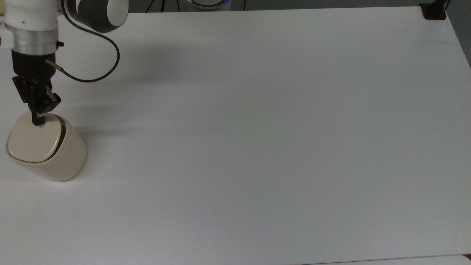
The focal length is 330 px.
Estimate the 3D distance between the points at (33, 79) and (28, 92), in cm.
6.0
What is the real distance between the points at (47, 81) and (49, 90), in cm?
1.9
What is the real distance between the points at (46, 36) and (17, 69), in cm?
9.4
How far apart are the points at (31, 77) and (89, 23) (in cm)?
15.5
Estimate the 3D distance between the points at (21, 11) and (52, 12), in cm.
4.9
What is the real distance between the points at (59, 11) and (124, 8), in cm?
12.8
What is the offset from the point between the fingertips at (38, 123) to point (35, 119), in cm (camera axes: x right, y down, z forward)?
0.4, -0.7, -1.9
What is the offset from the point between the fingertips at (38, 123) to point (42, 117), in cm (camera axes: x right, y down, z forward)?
1.8, -1.1, -1.6
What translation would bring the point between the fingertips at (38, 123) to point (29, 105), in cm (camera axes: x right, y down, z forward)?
0.0, -3.8, -3.2
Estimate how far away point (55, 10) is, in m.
0.602
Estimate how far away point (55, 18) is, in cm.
60.9
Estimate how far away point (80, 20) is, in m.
0.638
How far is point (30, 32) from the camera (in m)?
0.581
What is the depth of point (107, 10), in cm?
60.5
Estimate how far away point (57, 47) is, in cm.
64.2
